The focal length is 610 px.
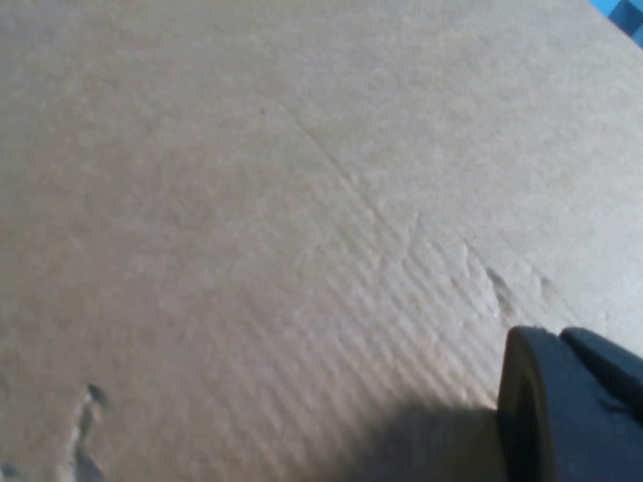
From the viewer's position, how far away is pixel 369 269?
0.134 metres

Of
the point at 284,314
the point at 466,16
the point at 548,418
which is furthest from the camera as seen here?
the point at 466,16

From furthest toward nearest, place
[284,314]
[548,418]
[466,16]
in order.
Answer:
[466,16], [284,314], [548,418]

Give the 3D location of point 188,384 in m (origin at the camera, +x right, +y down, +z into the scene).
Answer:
(-0.022, 0.024, 0.108)

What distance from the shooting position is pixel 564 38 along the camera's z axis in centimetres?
21.5

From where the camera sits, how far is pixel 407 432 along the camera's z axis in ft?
0.379

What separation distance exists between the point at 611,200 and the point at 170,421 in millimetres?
132

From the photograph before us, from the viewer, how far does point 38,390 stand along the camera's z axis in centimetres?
10.1

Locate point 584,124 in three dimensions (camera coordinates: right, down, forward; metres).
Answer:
(0.082, -0.038, 0.187)

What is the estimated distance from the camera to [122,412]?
0.102 meters

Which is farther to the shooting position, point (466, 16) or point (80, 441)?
point (466, 16)

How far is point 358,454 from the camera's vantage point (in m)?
0.110

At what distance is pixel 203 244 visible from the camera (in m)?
0.124

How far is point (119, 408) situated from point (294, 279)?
42mm

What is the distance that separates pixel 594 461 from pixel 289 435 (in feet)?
0.173

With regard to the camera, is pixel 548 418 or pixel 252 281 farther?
pixel 252 281

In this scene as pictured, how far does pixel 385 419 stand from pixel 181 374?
0.039 m

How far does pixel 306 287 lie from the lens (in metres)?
0.126

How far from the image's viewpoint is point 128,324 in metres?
0.111

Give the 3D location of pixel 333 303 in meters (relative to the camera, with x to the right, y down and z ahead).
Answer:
(0.004, 0.011, 0.126)

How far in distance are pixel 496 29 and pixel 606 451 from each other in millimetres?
162
